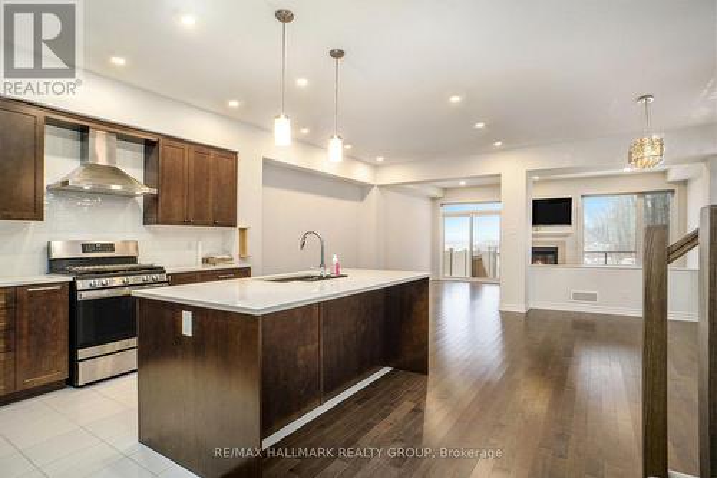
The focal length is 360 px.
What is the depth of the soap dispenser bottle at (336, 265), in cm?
323.6
